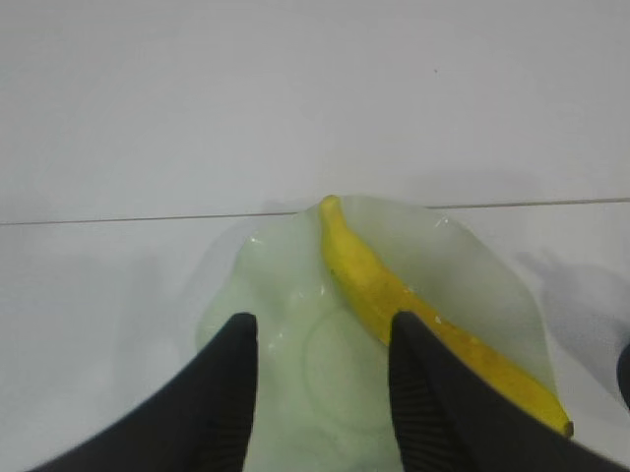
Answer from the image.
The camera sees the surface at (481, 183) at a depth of 44 cm.
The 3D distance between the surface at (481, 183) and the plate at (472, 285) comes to 13 cm.
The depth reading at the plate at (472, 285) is 34 cm.
